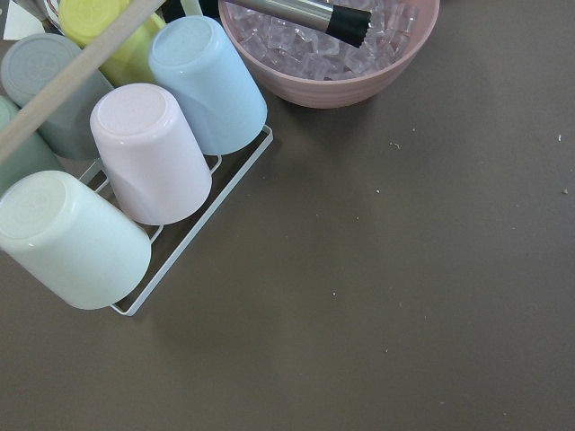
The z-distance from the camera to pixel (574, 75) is 448 mm.
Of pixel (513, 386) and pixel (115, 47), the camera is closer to pixel (115, 47).
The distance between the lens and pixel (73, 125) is 312 mm.
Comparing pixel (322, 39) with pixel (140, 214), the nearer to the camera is pixel (140, 214).
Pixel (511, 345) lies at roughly 363 mm from the camera.
